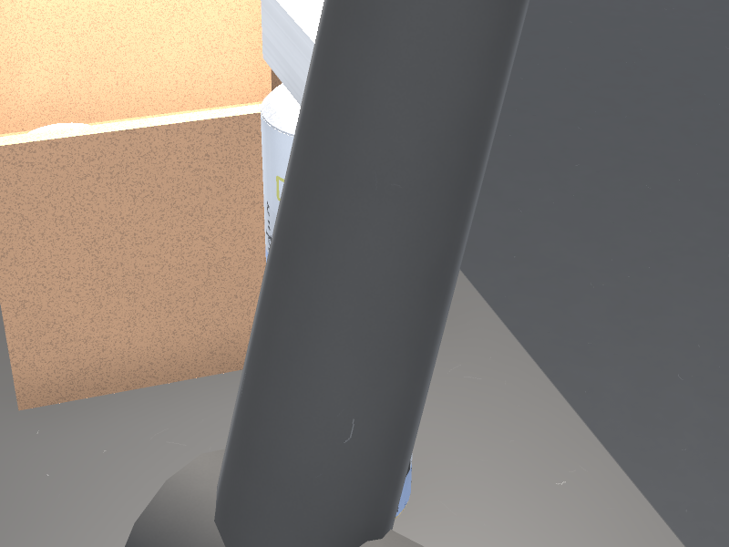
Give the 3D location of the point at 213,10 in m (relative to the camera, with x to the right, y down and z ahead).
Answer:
(-0.124, -0.216, 1.046)

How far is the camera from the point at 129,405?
0.748 meters

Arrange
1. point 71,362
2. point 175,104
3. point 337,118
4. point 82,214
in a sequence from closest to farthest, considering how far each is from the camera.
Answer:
1. point 337,118
2. point 82,214
3. point 71,362
4. point 175,104

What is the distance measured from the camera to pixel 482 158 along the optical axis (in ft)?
1.188

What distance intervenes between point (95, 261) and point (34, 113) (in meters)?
0.377

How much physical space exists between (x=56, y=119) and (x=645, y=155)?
7.429 feet

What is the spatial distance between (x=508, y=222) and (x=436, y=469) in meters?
2.147

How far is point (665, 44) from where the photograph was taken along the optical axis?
3.711m

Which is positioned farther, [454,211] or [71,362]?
[71,362]

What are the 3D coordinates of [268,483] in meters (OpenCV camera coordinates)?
(-0.028, 0.062, 0.373)

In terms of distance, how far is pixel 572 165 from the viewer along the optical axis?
3.056 meters

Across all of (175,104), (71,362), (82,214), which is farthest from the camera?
(175,104)

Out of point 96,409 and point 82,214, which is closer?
point 82,214

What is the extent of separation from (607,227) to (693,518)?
921 mm

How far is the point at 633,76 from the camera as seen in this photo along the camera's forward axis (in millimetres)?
3513

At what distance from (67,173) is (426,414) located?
0.246 meters

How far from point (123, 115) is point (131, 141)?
403 millimetres

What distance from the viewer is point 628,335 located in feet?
8.053

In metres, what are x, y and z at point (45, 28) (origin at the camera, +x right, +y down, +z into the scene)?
(-0.253, -0.194, 1.009)

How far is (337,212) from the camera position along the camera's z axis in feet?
1.155

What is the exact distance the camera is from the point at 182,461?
706 millimetres

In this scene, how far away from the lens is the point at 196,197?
2.321ft

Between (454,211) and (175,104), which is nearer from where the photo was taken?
(454,211)
